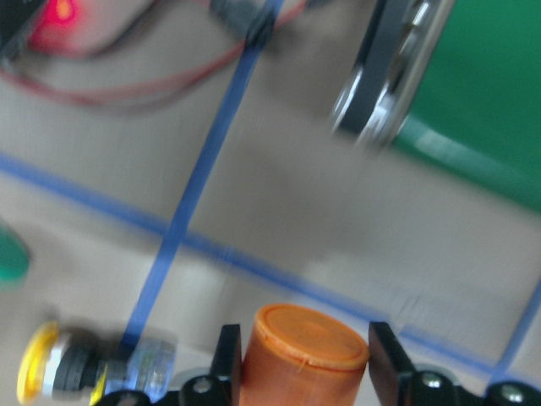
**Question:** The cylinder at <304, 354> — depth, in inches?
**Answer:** roughly 5.3 inches

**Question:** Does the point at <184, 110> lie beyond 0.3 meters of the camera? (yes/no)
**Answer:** no

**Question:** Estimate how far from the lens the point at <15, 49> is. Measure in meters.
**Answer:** roughly 0.216 meters

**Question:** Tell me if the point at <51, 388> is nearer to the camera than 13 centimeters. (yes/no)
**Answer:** no

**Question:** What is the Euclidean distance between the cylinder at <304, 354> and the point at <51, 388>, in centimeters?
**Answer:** roughly 19.2 centimeters

